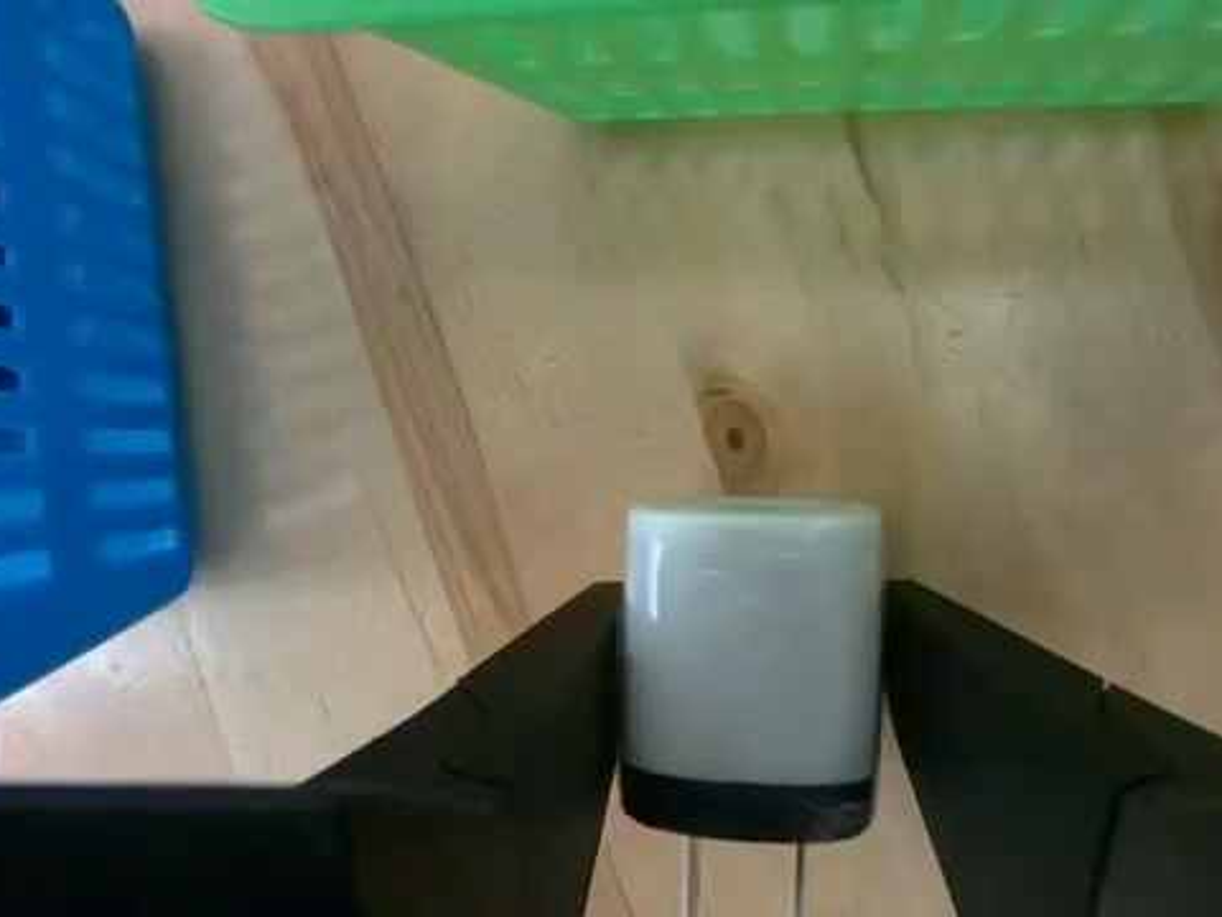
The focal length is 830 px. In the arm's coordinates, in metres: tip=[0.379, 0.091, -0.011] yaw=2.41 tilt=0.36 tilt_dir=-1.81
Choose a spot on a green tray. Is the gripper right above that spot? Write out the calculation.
Green tray: at (607, 59)
Spot straight below the gripper: (760, 609)
Error right in the image ~ -0.012 m
Error up in the image ~ 0.059 m
Image right, in the arm's axes = (cos(yaw), sin(yaw)) = (cos(2.41), sin(2.41)) = (-0.744, 0.668)
Image up, in the arm's axes = (-sin(yaw), cos(yaw)) = (-0.668, -0.744)
Move = error right * image right + error up * image up = -0.012 * (-0.744, 0.668) + 0.059 * (-0.668, -0.744) = (-0.030, -0.052) m
New position = tip + move = (0.379, 0.091) + (-0.030, -0.052) = (0.349, 0.039) m
Length of the move = sqrt((-0.030)**2 + (-0.052)**2) = 0.060 m
Lined up (within 0.02 m)? 0.060 >= 0.02, so no
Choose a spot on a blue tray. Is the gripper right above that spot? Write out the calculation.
Blue tray: at (24, 444)
Spot straight below the gripper: (760, 609)
Error right in the image ~ -0.077 m
Error up in the image ~ 0.023 m
Image right, in the arm's axes = (cos(yaw), sin(yaw)) = (cos(2.41), sin(2.41)) = (-0.744, 0.668)
Image up, in the arm's axes = (-sin(yaw), cos(yaw)) = (-0.668, -0.744)
Move = error right * image right + error up * image up = -0.077 * (-0.744, 0.668) + 0.023 * (-0.668, -0.744) = (0.042, -0.069) m
New position = tip + move = (0.379, 0.091) + (0.042, -0.069) = (0.421, 0.022) m
Length of the move = sqrt(0.042**2 + (-0.069)**2) = 0.081 m
Lined up (within 0.02 m)? 0.081 >= 0.02, so no
